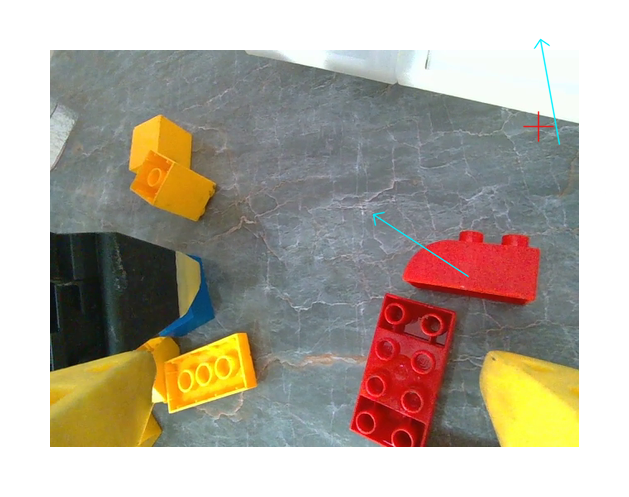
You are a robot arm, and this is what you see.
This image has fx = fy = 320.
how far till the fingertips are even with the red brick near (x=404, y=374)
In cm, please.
roughly 3.0cm

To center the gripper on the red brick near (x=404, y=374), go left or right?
right

